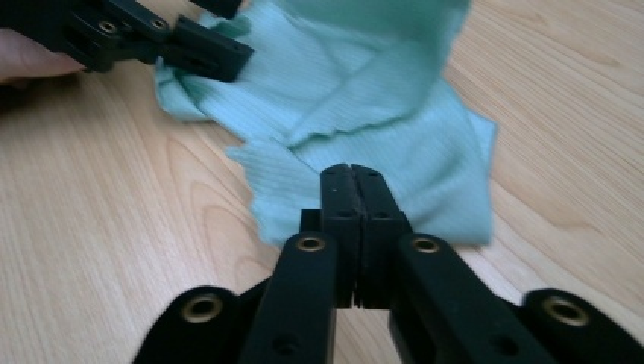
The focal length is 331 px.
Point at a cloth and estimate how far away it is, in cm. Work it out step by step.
Pixel: (365, 99)
Edges: (216, 122), (491, 122)
Size in pixels = 491 − 216 = 275 px
True size ≈ 13.3 cm
Distance = focal length × true size / size in pixels = 331 × 13.3 / 275 = 16.0 cm
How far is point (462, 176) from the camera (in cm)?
13.0
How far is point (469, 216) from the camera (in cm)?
12.9
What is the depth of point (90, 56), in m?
0.13
